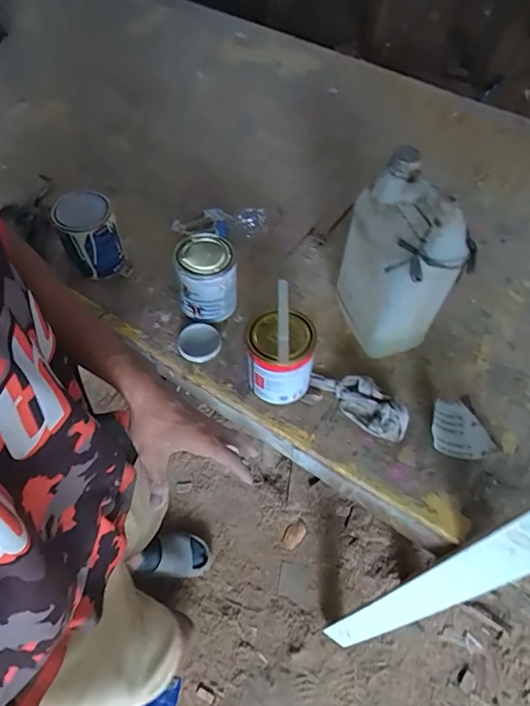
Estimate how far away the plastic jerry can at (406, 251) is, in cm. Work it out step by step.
Edge pixels: (454, 199), (356, 339)
Physical size: about 27.9 cm
Size in pixels = sqrt((454 - 356)^2 + (339 - 199)^2) = 171 px
Focal length: about 450 px
Distance = focal length * physical size / size in pixels = 450 * 27.9 / 171 = 73.4 cm
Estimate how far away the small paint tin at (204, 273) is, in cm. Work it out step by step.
Edge pixels: (204, 232), (205, 322)
Physical size: about 16.7 cm
Size in pixels = sqrt((205 - 204)^2 + (322 - 232)^2) = 90 px
Distance = focal length * physical size / size in pixels = 450 * 16.7 / 90 = 83.5 cm
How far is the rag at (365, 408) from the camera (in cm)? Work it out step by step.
Edge pixels: (314, 373), (399, 442)
Physical size: about 18.4 cm
Size in pixels = sqrt((399 - 314)^2 + (442 - 373)^2) = 109 px
Distance = focal length * physical size / size in pixels = 450 * 18.4 / 109 = 76.0 cm
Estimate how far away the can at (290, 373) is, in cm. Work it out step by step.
Edge pixels: (276, 309), (276, 405)
Physical size: about 15.8 cm
Size in pixels = 405 - 309 = 96 px
Distance = focal length * physical size / size in pixels = 450 * 15.8 / 96 = 74.1 cm
